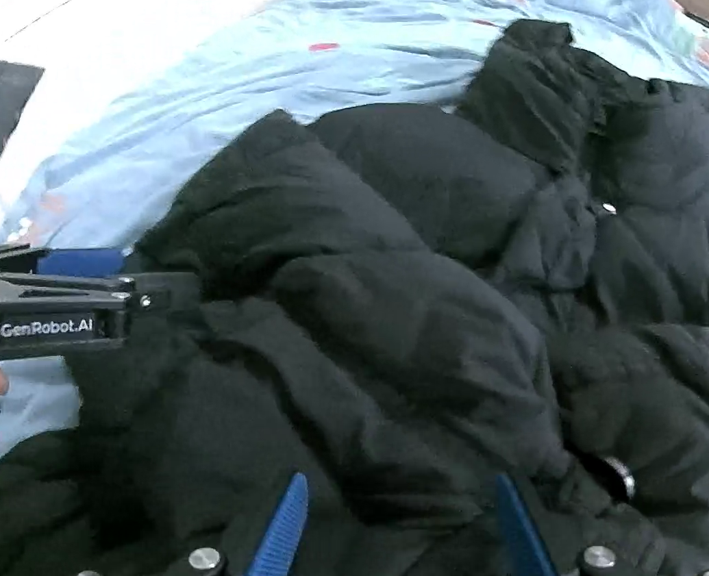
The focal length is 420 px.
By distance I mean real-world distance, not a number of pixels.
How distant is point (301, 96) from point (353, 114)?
175 millimetres

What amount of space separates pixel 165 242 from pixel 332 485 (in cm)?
17.8

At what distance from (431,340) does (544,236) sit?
14.6 centimetres

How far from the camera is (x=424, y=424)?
137mm

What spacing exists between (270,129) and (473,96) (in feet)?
0.634

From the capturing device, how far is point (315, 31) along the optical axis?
2.141 ft

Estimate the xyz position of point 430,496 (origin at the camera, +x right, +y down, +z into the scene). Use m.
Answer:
(0.024, 0.067, 0.123)

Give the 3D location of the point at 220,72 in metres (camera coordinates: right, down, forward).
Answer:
(-0.207, -0.336, 0.565)

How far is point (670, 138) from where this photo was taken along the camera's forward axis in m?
0.259

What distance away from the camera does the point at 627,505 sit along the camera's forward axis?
114 millimetres

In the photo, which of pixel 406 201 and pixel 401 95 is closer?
pixel 406 201

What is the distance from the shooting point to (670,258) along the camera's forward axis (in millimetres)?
222

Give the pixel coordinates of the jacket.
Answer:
(442,315)

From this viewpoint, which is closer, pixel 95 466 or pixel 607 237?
pixel 95 466

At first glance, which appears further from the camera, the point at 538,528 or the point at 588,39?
the point at 588,39

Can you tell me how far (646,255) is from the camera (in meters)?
0.229

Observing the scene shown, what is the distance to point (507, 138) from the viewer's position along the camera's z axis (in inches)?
12.53

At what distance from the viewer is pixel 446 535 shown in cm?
11.9
